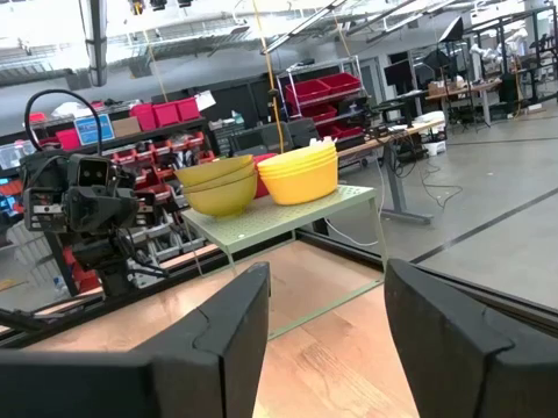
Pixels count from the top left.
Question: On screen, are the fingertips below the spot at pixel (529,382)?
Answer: No.

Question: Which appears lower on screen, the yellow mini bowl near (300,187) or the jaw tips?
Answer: The jaw tips.

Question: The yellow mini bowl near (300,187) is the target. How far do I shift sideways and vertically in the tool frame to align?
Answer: Right 0.5 cm / down 8.5 cm.

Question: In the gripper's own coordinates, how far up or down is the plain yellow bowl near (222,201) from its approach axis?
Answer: Down 11.7 cm.

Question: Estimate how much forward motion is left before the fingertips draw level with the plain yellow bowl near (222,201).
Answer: Approx. 40.2 cm.

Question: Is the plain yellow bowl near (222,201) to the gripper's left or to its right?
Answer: Left.

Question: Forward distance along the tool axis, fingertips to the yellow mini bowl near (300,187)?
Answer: Approx. 36.4 cm.

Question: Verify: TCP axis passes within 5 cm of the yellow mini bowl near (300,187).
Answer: No.

